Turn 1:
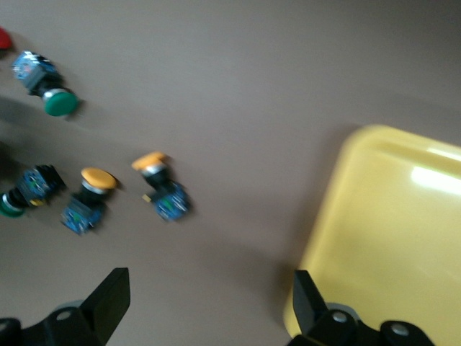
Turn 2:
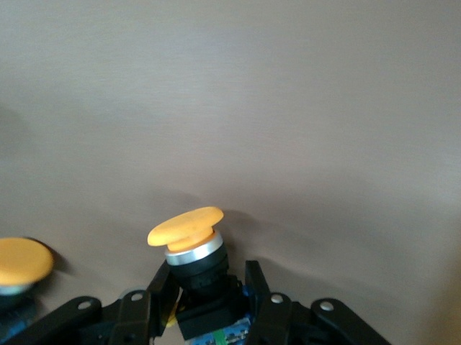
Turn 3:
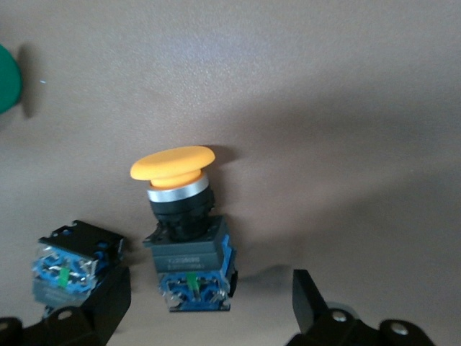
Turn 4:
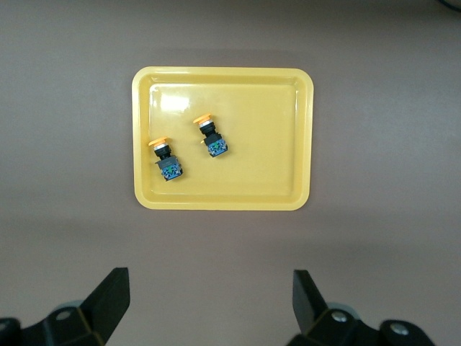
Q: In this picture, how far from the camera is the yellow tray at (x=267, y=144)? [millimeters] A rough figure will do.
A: 549
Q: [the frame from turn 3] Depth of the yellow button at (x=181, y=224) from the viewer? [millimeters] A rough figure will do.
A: 123
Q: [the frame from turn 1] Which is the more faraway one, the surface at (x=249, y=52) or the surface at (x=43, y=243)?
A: surface at (x=43, y=243)
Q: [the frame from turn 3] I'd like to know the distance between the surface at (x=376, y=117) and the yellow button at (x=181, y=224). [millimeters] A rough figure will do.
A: 102
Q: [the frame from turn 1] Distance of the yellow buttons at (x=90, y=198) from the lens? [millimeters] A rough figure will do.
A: 337
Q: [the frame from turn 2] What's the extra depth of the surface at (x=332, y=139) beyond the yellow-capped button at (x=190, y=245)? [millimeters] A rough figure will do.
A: 33
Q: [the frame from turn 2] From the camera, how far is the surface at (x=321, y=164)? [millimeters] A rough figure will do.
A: 160
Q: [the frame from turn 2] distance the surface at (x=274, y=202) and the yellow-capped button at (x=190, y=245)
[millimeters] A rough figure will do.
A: 62
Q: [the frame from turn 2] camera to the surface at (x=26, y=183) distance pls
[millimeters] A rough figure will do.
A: 183
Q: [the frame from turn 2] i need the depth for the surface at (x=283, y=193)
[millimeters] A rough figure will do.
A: 164
